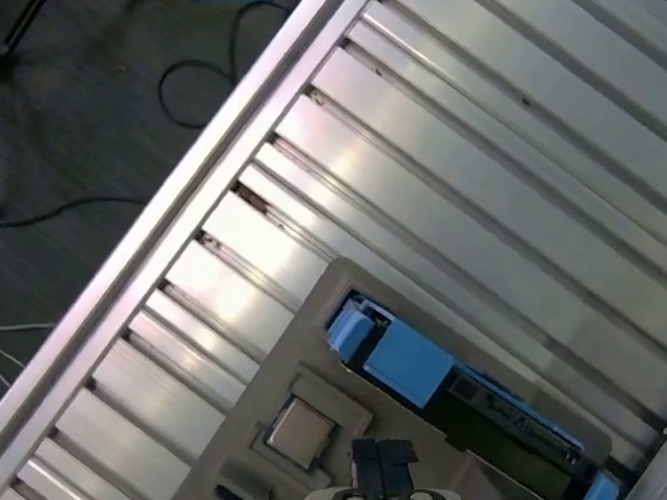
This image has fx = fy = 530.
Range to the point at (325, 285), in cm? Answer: 33.8 centimetres
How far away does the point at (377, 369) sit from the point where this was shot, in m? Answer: 0.185 metres
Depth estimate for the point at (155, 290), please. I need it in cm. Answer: 34.8 centimetres
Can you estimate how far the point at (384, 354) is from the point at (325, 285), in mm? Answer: 154 millimetres
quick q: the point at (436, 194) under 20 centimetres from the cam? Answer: no
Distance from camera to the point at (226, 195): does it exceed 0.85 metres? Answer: no
